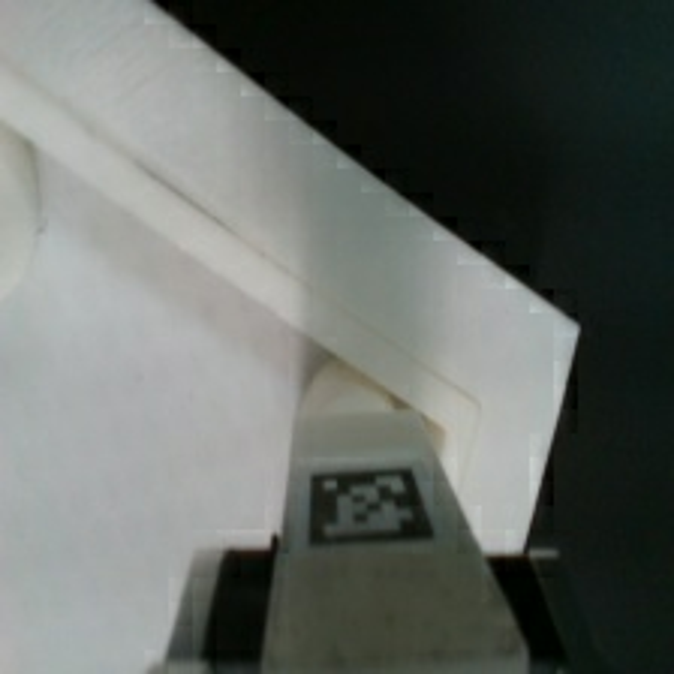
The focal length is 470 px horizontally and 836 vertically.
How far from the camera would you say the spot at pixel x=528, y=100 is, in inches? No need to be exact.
Around 6 inches.
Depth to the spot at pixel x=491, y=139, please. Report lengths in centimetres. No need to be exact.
Looks like 15 centimetres.
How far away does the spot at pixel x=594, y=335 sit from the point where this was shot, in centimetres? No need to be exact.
Estimated at 15 centimetres.
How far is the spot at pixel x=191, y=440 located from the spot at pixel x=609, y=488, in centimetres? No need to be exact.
roughly 14 centimetres
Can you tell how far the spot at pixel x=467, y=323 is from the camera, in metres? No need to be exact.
Its depth is about 0.12 metres.
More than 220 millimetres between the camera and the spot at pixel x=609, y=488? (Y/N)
N.
